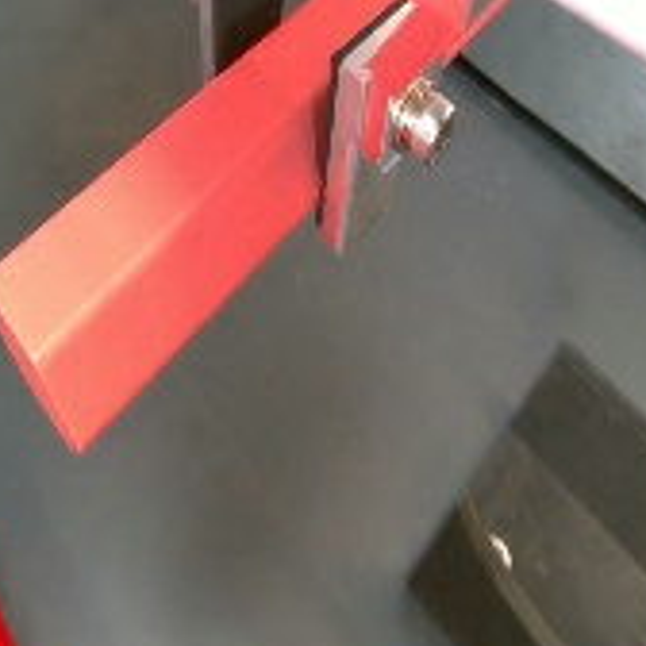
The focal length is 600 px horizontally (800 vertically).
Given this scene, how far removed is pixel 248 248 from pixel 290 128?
0.84 inches

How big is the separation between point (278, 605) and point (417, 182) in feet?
0.664

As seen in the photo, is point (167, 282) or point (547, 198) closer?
point (167, 282)

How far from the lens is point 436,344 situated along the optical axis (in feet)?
1.066

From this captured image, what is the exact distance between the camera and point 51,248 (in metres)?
0.107

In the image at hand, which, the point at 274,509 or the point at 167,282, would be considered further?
the point at 274,509

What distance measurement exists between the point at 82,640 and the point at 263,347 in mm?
131

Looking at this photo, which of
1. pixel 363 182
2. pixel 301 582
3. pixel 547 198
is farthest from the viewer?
pixel 547 198

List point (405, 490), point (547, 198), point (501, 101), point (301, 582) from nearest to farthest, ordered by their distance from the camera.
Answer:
point (301, 582), point (405, 490), point (547, 198), point (501, 101)

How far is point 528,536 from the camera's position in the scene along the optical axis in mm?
281

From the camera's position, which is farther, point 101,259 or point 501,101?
point 501,101

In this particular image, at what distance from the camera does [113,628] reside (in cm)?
25.0

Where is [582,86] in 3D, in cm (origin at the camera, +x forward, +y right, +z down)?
(37.9, 15.7, -10.8)

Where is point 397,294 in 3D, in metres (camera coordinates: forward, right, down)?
(0.335, 0.040, -0.012)

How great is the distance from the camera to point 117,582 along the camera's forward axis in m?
0.257

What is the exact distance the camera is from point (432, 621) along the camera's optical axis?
0.881 ft

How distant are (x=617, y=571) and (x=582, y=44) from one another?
23.2 cm

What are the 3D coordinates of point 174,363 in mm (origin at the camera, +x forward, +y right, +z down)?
(302, -75, 15)

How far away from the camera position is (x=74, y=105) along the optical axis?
1.003ft

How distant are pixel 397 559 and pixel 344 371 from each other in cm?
7.3

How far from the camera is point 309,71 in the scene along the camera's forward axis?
0.434 ft

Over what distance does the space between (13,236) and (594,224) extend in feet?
1.074

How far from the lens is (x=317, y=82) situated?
0.430 feet
